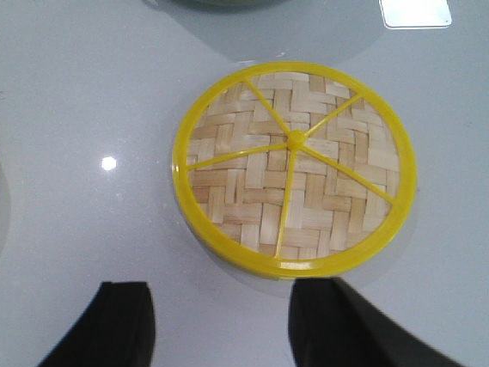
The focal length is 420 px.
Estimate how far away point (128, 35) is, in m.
0.48
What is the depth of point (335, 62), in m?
0.46
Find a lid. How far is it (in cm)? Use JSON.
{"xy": [293, 162], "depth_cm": 36.3}
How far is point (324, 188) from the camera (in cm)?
36.0
